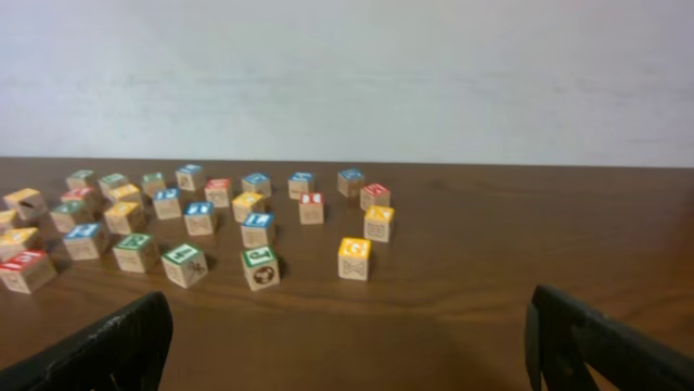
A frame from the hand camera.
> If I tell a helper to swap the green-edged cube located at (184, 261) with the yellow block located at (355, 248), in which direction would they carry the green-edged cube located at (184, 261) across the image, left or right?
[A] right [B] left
A
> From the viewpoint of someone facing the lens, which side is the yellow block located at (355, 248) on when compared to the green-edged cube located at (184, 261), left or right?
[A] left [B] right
A
